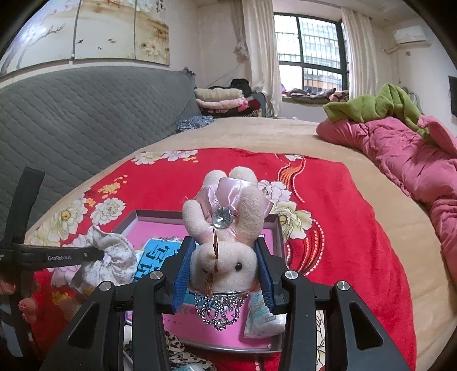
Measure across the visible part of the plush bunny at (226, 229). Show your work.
Real span ≈ 4.8 cm
Edge pixels: (189, 234), (262, 226)
Span in pixels = √((262 - 189)² + (234 - 226)²) = 73 px
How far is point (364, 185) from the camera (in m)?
0.43
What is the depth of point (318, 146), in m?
0.76
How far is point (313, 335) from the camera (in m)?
0.04
